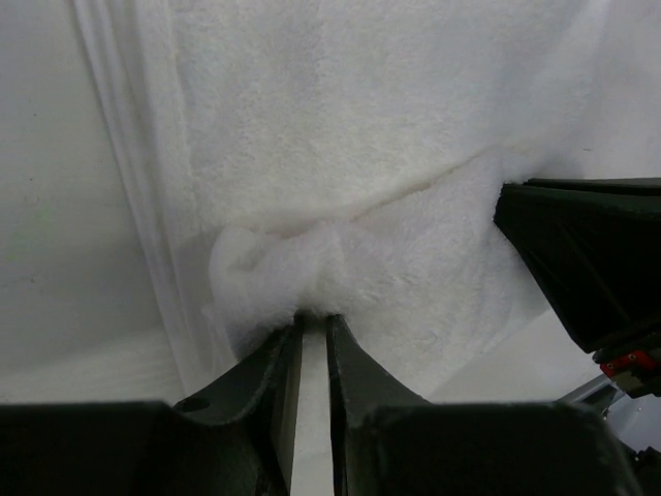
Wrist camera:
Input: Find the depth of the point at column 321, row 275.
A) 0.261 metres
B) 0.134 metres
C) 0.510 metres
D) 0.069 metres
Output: B) 0.134 metres
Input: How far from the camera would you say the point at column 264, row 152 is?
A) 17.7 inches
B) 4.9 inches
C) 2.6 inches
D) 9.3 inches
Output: B) 4.9 inches
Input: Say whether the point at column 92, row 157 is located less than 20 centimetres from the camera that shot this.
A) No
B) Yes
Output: B) Yes
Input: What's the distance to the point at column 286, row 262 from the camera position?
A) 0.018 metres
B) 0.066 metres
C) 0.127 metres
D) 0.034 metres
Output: C) 0.127 metres
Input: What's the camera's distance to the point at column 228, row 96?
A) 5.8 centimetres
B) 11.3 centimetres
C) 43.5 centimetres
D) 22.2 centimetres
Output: B) 11.3 centimetres
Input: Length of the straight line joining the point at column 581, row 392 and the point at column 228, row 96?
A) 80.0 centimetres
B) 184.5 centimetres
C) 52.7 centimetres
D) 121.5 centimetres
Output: C) 52.7 centimetres
